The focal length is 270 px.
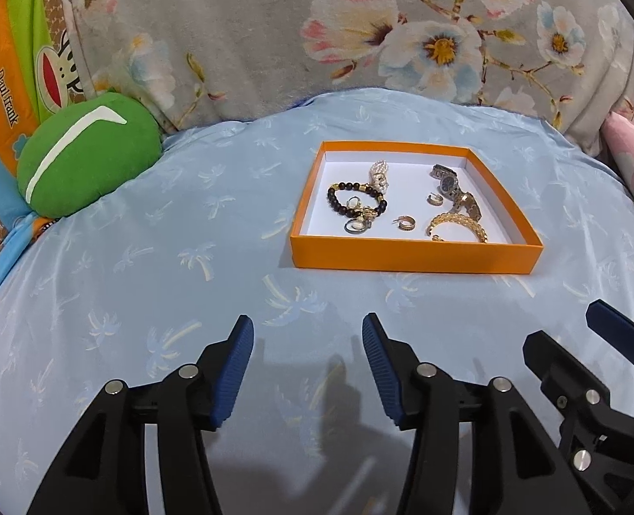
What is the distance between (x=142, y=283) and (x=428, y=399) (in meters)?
0.235

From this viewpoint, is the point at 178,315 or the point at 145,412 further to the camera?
the point at 178,315

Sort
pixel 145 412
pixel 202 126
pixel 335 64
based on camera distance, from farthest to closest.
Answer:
pixel 202 126 → pixel 335 64 → pixel 145 412

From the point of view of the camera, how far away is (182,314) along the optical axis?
17.7 cm

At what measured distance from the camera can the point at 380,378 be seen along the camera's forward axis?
0.294 feet

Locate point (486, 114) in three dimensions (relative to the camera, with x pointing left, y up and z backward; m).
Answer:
(-0.354, 0.290, -0.409)

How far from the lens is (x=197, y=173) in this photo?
35.3cm

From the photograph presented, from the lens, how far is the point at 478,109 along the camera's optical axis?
1.376 ft

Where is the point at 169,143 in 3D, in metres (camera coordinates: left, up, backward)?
(0.322, 0.249, -0.483)

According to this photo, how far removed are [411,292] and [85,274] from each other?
1.071ft

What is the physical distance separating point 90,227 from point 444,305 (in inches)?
17.76

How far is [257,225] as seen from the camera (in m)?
0.253

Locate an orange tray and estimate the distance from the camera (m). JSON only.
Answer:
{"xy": [415, 261], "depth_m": 0.184}

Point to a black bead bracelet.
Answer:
[356, 200]

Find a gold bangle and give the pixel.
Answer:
(458, 226)

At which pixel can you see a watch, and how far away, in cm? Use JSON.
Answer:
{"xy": [454, 187], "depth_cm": 25.9}

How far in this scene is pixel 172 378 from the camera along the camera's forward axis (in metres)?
0.068

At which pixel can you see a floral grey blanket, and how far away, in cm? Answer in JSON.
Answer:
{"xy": [350, 46], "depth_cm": 36.7}

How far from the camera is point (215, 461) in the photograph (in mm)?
102

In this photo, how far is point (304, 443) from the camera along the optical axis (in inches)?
4.39

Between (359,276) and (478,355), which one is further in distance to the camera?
(359,276)

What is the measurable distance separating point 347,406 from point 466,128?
0.450 m

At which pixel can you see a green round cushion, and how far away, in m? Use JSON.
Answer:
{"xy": [85, 159], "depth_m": 0.335}
